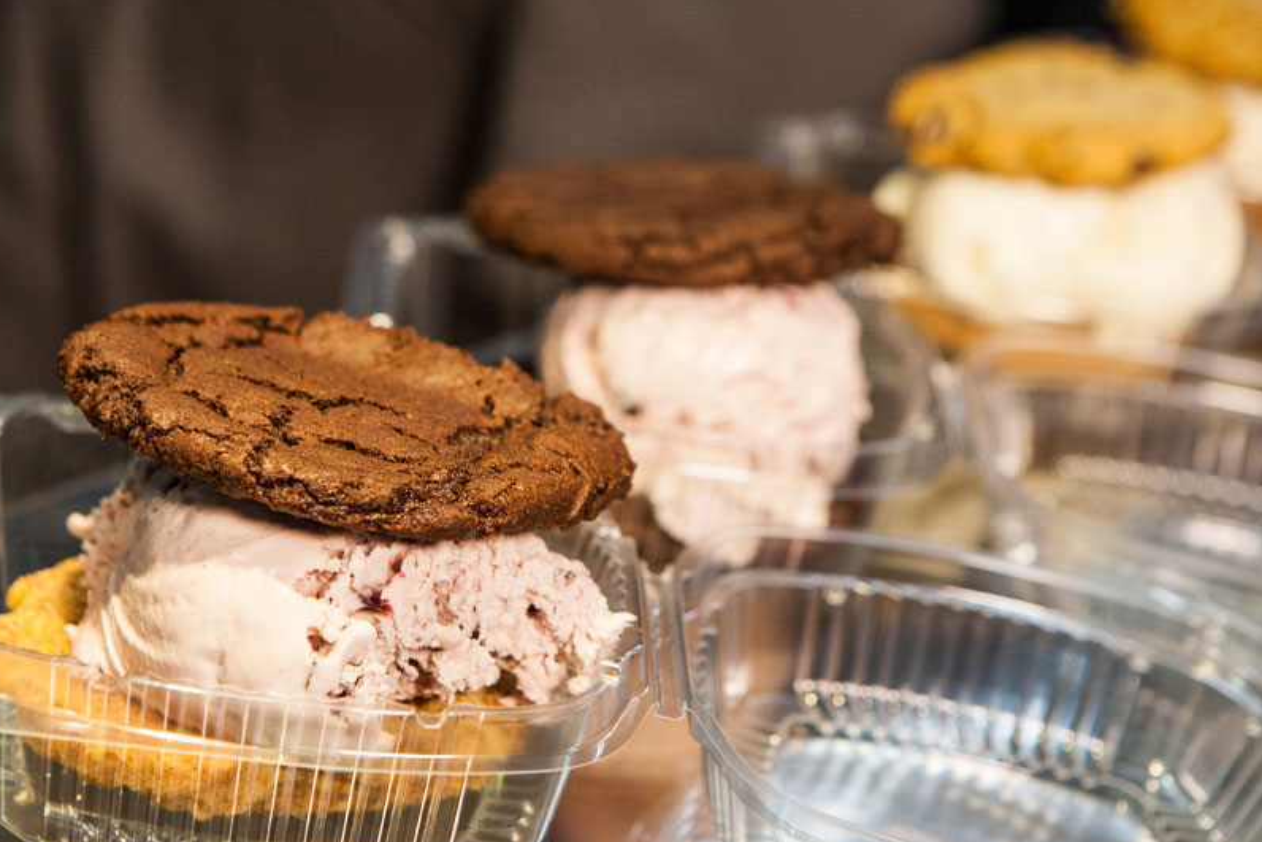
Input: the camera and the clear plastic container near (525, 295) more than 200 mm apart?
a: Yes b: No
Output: a
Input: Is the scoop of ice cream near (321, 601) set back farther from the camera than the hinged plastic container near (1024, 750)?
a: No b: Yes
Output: a
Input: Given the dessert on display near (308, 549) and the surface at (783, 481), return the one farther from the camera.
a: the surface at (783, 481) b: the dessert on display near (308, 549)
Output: a
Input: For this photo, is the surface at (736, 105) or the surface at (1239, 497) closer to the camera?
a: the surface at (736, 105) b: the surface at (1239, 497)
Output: b
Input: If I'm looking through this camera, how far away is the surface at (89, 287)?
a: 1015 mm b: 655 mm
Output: b
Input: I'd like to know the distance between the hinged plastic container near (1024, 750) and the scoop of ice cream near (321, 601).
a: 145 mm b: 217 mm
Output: a
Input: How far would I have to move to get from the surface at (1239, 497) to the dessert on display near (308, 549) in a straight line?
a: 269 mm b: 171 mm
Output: a
